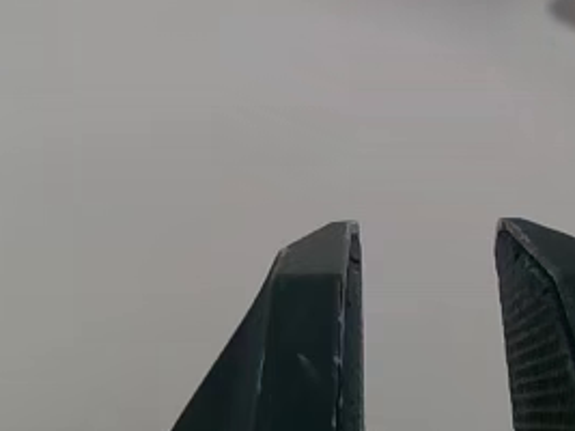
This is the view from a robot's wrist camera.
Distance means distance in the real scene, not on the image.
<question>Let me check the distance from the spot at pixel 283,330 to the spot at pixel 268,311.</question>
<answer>0.3 cm</answer>
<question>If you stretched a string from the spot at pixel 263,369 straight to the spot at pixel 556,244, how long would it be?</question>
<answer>3.3 cm</answer>
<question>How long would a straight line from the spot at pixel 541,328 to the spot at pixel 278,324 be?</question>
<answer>2.4 cm</answer>
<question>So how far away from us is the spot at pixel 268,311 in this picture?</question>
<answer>7.6 cm</answer>
